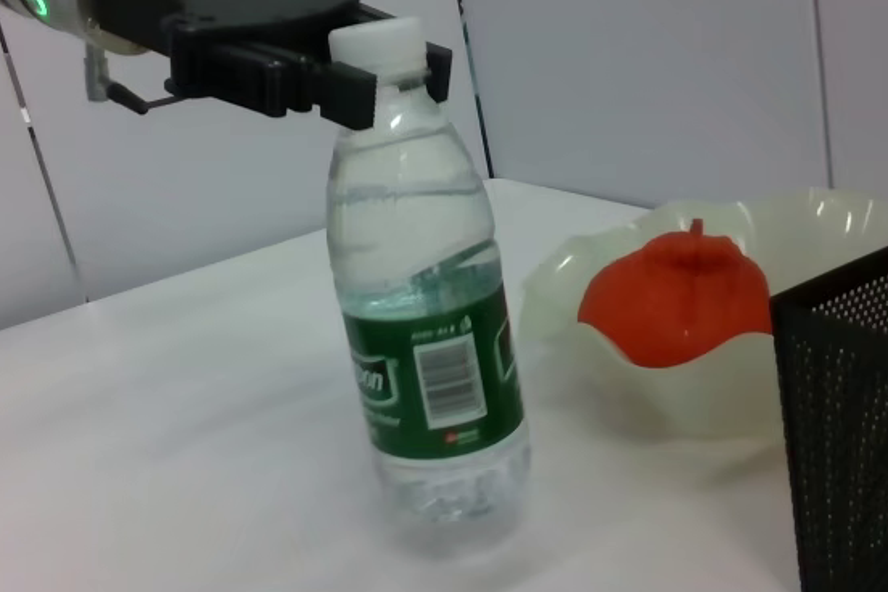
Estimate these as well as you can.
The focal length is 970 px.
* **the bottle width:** 60 millimetres.
